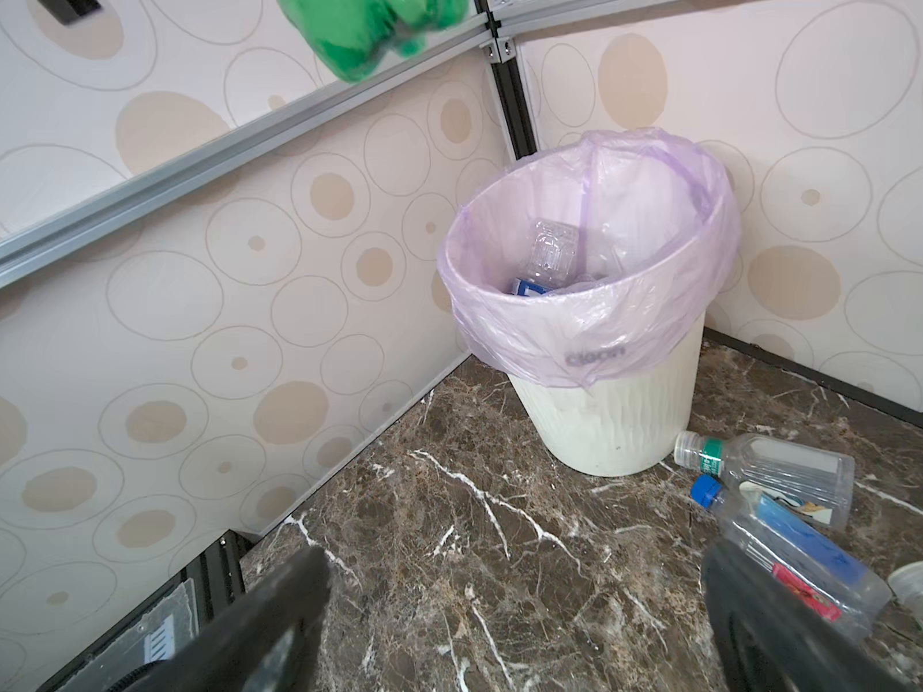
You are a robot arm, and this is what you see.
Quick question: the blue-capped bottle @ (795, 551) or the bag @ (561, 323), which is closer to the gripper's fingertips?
The bag
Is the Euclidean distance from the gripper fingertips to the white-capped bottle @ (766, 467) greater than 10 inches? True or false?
True
